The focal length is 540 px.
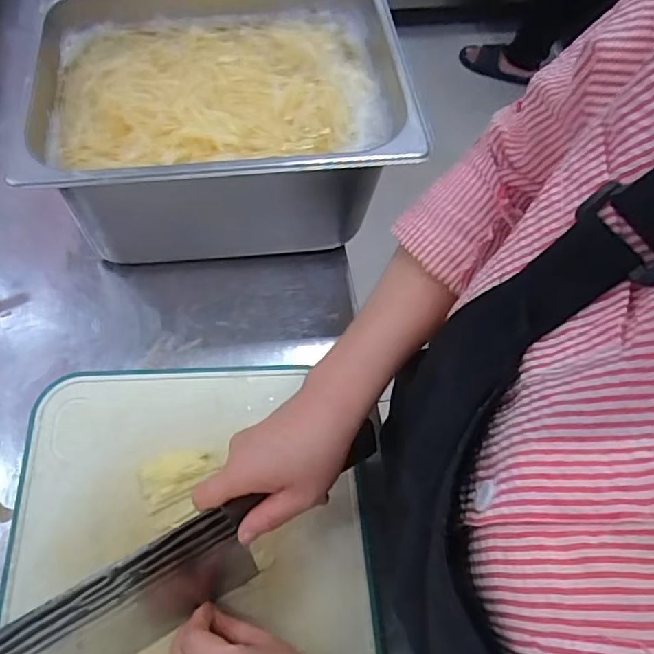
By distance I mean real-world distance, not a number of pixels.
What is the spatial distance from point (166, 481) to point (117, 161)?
0.897 ft

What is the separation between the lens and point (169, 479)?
0.42 meters

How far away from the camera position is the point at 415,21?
209.4 cm

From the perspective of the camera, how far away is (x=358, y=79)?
20.72 inches

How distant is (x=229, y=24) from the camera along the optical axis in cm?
55.3

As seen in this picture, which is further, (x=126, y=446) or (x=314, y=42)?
(x=314, y=42)

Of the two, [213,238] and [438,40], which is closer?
[213,238]

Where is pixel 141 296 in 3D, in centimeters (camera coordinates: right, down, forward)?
(-18.4, -3.1, 51.1)

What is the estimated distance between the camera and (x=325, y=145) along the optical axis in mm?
486

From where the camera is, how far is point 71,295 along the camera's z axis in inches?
19.76

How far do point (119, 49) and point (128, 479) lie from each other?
0.41 metres

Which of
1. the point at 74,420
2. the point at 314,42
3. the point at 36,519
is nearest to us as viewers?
the point at 36,519

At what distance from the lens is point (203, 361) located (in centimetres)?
47.8

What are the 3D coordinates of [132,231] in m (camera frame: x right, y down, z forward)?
(-0.175, -0.085, 0.463)

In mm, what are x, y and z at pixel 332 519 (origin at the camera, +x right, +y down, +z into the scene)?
(1, 150, 426)

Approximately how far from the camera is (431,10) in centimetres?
207.3

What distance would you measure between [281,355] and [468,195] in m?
0.22

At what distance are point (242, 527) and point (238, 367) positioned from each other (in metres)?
0.17

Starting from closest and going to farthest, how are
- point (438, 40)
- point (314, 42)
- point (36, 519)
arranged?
1. point (36, 519)
2. point (314, 42)
3. point (438, 40)

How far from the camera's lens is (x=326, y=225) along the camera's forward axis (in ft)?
1.68

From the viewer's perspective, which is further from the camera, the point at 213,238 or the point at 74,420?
the point at 213,238

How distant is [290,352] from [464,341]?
9.80 inches

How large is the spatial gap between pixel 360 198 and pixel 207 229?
0.14m
